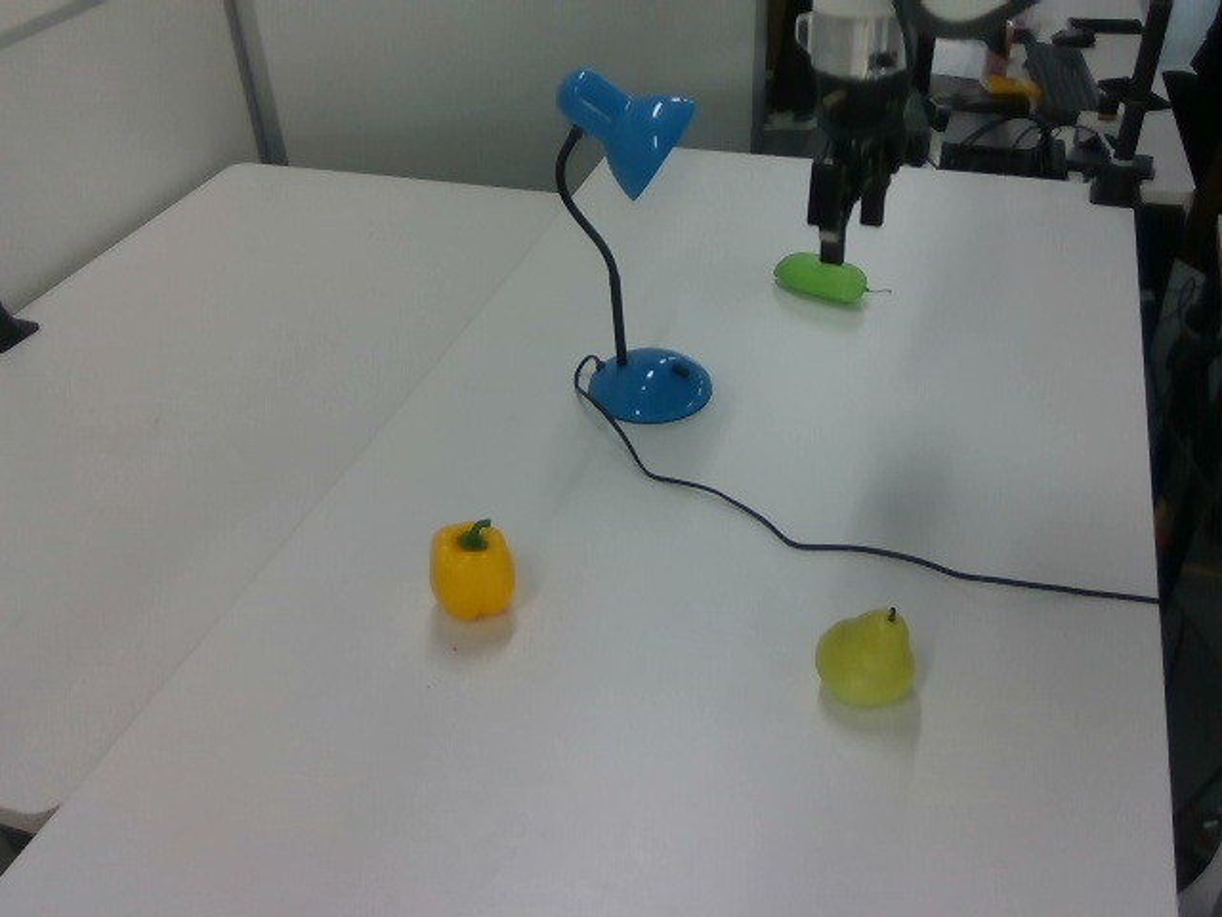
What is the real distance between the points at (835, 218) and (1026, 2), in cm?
24.0
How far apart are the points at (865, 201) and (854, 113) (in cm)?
13.9
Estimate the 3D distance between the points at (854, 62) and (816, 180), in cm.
10.1
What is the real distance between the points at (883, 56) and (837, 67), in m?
0.038
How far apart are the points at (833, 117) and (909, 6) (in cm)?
15.5
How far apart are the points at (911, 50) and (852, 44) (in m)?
0.057
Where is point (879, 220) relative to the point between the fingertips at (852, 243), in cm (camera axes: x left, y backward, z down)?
-3.0, -2.0, -2.6
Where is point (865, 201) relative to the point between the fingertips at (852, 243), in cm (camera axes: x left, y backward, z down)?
-1.6, -1.8, -4.4
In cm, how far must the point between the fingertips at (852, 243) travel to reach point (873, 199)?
5.1
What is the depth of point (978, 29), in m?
0.847
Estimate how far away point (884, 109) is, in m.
0.991
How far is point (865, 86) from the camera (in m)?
0.983
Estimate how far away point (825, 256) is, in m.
1.056
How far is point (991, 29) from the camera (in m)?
0.847
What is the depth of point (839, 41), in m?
0.957
